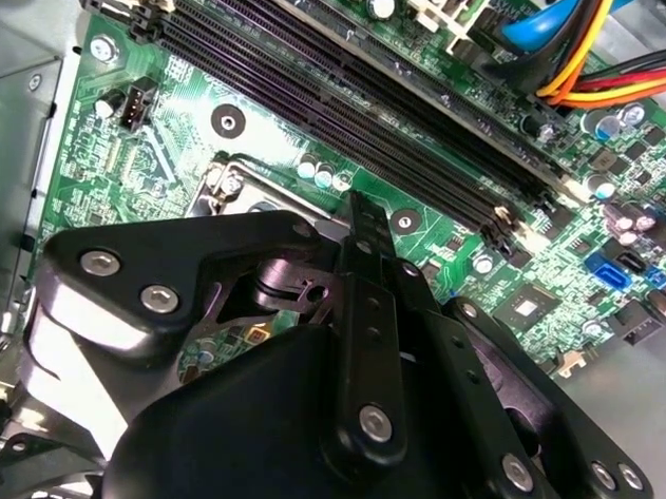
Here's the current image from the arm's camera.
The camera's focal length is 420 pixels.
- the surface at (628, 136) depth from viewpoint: 143 mm
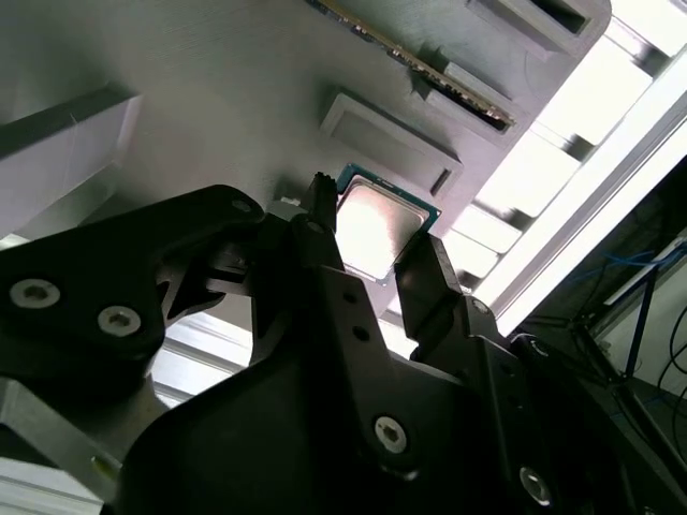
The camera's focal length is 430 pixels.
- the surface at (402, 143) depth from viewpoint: 167 mm
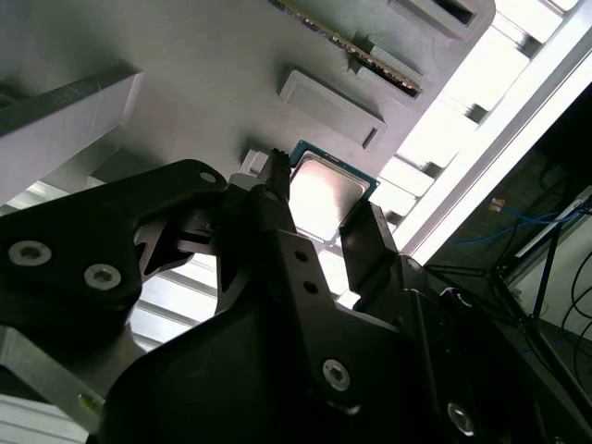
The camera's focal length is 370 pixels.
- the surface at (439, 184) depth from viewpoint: 232 mm
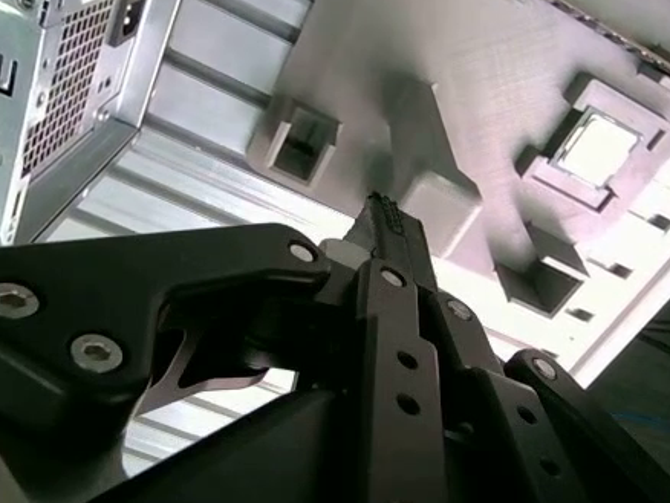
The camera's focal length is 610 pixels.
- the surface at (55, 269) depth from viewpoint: 85 mm
